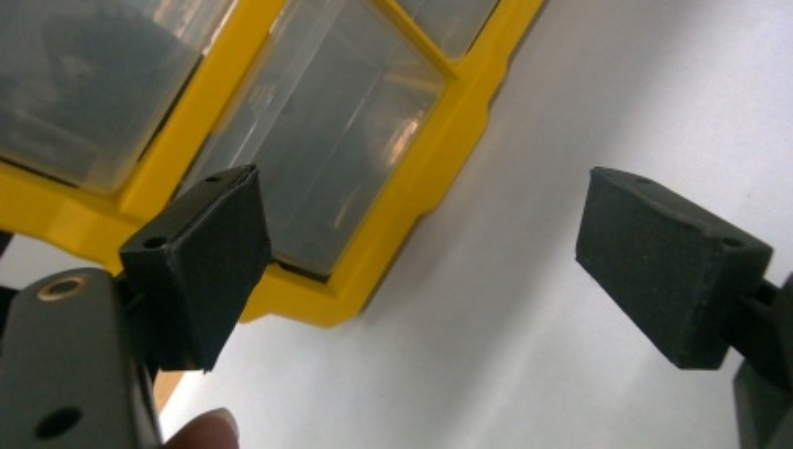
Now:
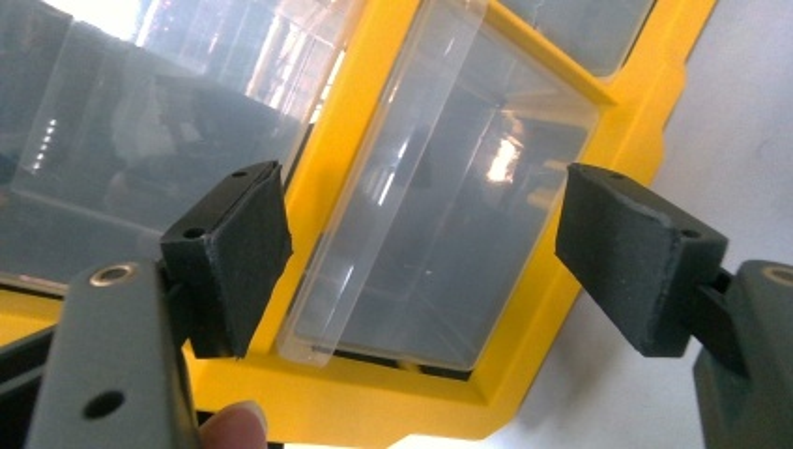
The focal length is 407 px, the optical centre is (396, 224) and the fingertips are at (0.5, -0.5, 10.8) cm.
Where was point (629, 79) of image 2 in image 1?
[469, 63]
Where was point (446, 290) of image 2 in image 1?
[309, 207]
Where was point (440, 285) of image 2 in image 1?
[304, 202]
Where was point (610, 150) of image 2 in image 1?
[448, 112]
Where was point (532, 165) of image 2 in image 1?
[397, 120]
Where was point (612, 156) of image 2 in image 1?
[449, 117]
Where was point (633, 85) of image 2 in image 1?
[470, 67]
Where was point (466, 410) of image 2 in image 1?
[318, 300]
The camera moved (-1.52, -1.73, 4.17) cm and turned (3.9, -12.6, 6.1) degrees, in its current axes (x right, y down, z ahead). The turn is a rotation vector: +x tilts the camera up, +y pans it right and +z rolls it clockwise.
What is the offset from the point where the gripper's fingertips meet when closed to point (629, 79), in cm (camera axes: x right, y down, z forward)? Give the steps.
Match in image 1: (469, 63)
Lens distortion: small
With the camera's turn undone = (469, 63) rotated by (-3.9, 12.6, -6.1) degrees = (546, 74)
Disparity in x = 546 − 629 = -83 px
Pixels from centre = 546 − 396 = 150 px
Depth = (focal length × move right − pixels from centre × move ahead) ÷ disparity = (407 × (-1.52) − 150 × 4.17) ÷ (-83) = (-618.64 − 625.5) ÷ (-83) = -1244.14 ÷ (-83) = 15.0 cm
Right of the camera = (x − centre x) × depth ÷ focal length = (629 − 396) × 15.0 ÷ 407 = 8.6 cm
Down from the camera = (y − centre y) × depth ÷ focal length = (79 − 224) × 15.0 ÷ 407 = -5.3 cm
From the fingertips = (right, down, depth) − fingertips = (8.6, -5.3, 15.0) − (0.5, -0.5, 10.8) = (8.1, -4.8, 4.2) cm
Between the fingers? no
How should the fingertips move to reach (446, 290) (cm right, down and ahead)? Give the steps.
Match in image 1: (309, 207)
Lens distortion: small
With the camera's turn undone = (309, 207) rotated by (-3.9, 12.6, -6.1) degrees = (400, 239)
Disparity in y = 239 − 290 = -51 px
Pixels from centre = 239 − 224 = 15 px
Depth = (focal length × move down − pixels from centre × move ahead) ÷ disparity = (407 × (-1.73) − 15 × 4.17) ÷ (-51) = (-704.11 − 62.55) ÷ (-51) = -766.66 ÷ (-51) = 15.0 cm
Right of the camera = (x − centre x) × depth ÷ focal length = (446 − 396) × 15.0 ÷ 407 = 1.8 cm
Down from the camera = (y − centre y) × depth ÷ focal length = (290 − 224) × 15.0 ÷ 407 = 2.4 cm
From the fingertips = (right, down, depth) − fingertips = (1.8, 2.4, 15.0) − (0.5, -0.5, 10.8) = (1.3, 2.9, 4.2) cm
Between the fingers? no
